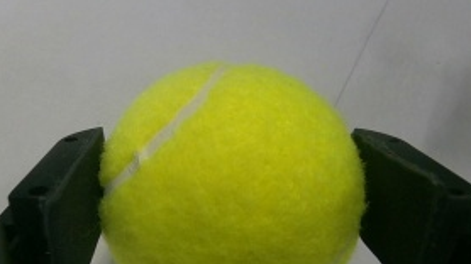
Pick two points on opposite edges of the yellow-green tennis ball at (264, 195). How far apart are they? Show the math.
Physical span ≈ 6.4 cm
Edge pixels: (105, 195), (363, 195)
Apparent span = 363 - 105 = 258 px
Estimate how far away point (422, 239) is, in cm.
8.0
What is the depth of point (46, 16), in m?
0.166
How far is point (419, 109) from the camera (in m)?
0.195
